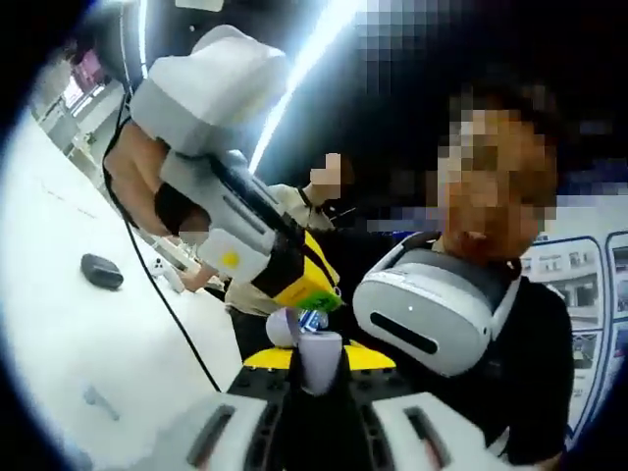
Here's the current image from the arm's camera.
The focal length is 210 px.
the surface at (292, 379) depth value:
3 inches
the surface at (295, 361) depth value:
4 inches
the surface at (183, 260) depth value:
79 inches
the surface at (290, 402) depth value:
3 inches
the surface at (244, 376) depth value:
3 inches
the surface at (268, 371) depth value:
3 inches
